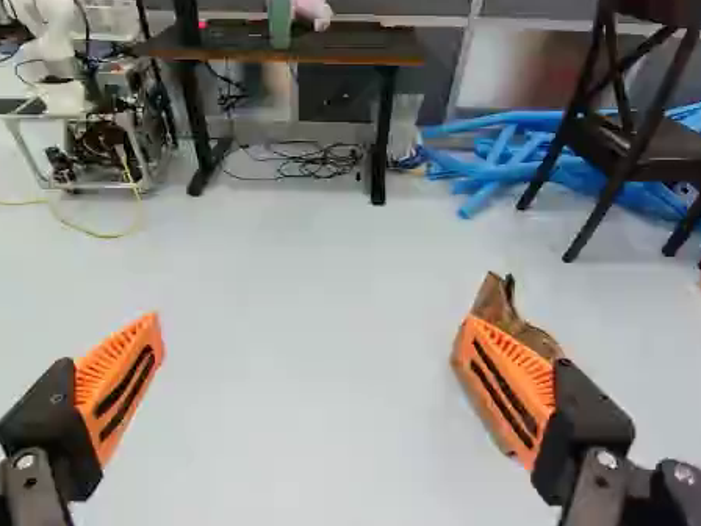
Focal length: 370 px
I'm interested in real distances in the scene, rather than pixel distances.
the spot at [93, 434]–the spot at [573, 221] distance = 6.5 feet
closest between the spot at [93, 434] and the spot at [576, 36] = the spot at [93, 434]
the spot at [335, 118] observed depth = 6.9 feet
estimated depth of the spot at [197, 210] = 5.4 feet
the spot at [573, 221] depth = 5.8 feet
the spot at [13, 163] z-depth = 6.0 feet
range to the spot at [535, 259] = 5.1 feet
